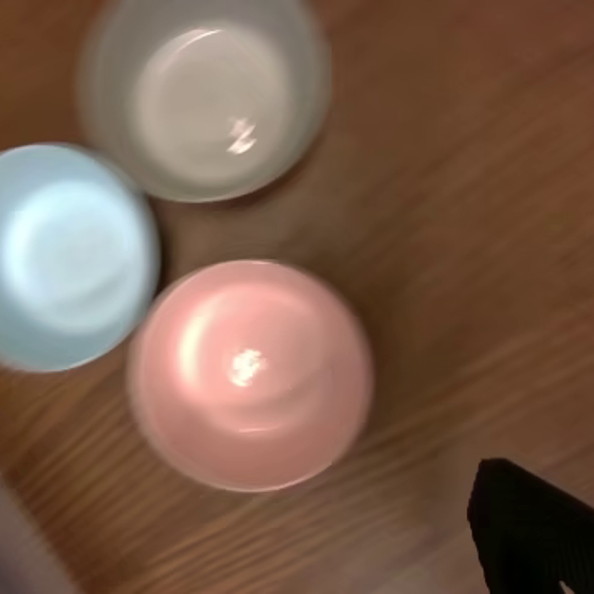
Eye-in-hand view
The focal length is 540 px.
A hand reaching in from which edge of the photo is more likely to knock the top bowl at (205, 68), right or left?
Left.
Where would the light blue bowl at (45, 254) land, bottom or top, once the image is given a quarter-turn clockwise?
Top.
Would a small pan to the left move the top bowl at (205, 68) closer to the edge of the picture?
No.
